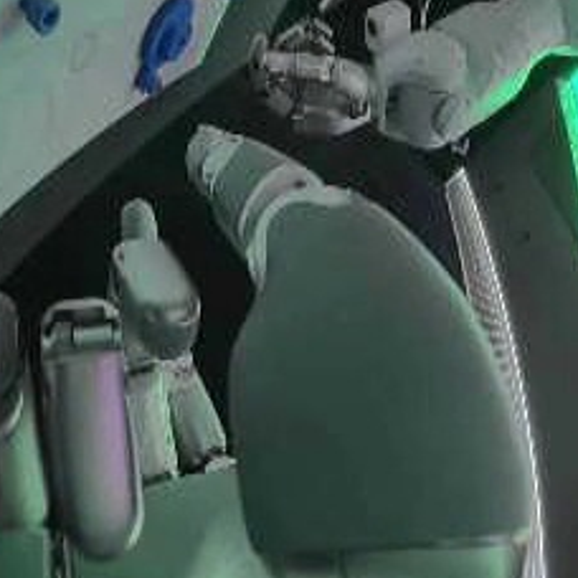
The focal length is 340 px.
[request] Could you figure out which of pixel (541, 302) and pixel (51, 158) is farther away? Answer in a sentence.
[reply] Pixel (541, 302) is further away.
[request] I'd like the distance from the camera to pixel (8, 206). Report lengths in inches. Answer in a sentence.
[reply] Its depth is about 7.3 inches.
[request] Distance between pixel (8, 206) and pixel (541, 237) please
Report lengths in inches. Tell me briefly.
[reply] roughly 85.9 inches
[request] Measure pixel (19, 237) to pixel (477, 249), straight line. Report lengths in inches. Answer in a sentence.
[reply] It's about 90.7 inches.
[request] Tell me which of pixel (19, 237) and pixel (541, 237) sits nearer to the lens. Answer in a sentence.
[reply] Pretty sure it's pixel (19, 237).
